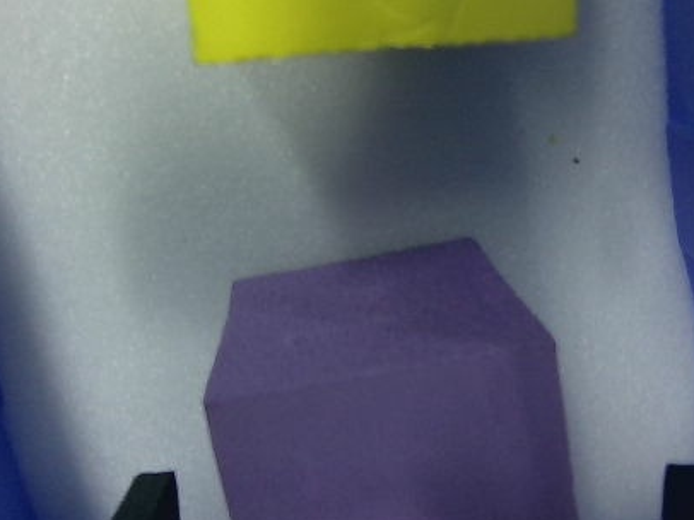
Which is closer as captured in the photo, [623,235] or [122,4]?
[122,4]

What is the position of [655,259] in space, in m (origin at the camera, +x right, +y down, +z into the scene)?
(0.077, 0.000, 0.196)

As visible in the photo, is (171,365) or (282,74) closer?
(282,74)

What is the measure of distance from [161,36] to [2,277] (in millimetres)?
69

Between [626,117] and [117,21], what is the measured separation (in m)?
0.118

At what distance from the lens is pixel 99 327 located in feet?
0.638

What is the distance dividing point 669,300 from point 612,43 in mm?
67

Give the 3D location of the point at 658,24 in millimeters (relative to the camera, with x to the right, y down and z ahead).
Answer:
(72, -54, 178)

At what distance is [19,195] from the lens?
183 mm

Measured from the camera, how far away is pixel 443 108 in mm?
181

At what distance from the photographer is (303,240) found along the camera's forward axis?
0.622 ft

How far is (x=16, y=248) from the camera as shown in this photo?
0.613 ft

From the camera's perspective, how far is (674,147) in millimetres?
185

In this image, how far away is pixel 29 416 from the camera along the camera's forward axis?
0.201m

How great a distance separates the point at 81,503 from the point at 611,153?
16.0cm

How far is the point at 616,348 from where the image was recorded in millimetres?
202

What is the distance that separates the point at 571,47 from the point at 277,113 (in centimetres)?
6.9

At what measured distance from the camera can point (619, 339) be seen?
0.662 feet

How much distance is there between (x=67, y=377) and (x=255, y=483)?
81 mm

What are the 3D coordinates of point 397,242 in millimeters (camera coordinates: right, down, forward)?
(12, -4, 191)
